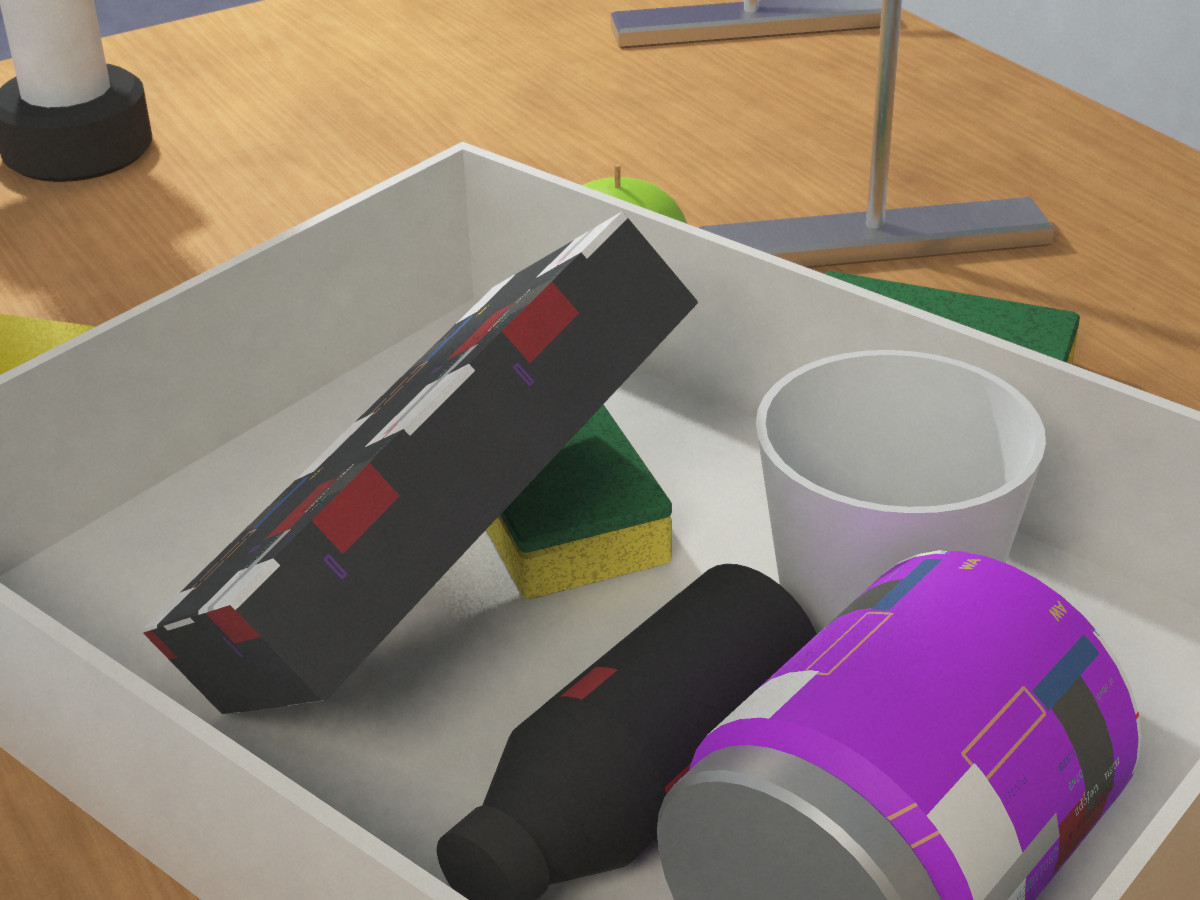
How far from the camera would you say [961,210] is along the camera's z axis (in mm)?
824

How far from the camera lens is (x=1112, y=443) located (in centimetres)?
59.7

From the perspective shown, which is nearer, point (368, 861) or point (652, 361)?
point (368, 861)

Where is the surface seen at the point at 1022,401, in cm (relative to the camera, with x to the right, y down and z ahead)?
(13.2, -1.5, 55.5)

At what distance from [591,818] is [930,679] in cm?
10.2

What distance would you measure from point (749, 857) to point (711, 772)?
0.079 ft

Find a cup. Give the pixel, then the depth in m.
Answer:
(892, 458), 0.595 m

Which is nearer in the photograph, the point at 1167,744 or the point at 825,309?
the point at 1167,744

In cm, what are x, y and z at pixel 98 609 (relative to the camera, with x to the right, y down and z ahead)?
(-17.4, 5.5, 61.8)

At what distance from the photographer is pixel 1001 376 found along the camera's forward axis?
61.5cm

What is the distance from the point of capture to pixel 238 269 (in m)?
0.670

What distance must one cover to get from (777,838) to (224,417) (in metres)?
0.339

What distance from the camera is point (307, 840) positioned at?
44.9cm

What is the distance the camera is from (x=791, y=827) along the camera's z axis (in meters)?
0.427

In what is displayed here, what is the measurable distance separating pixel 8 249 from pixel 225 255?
4.11 inches

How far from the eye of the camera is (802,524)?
1.751 ft

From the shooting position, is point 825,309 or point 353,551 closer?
point 353,551

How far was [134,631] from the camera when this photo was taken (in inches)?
23.94
